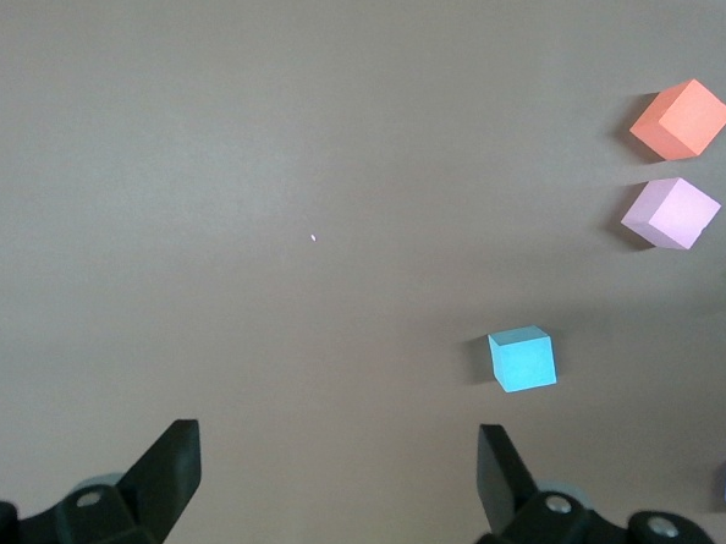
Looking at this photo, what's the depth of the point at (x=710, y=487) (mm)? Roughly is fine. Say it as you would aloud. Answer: six hundred thirty-eight millimetres
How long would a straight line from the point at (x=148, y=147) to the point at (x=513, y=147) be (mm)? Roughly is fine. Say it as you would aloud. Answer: four hundred fifty-seven millimetres
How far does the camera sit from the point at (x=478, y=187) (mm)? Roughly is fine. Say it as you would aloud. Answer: five hundred ninety-four millimetres
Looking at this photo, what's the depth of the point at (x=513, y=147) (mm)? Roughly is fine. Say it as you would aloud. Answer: five hundred eighty-seven millimetres
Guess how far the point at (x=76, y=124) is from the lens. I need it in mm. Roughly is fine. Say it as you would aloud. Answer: five hundred ninety millimetres
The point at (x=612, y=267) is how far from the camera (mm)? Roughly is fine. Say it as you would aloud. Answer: six hundred five millimetres
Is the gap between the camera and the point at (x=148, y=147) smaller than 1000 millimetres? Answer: yes
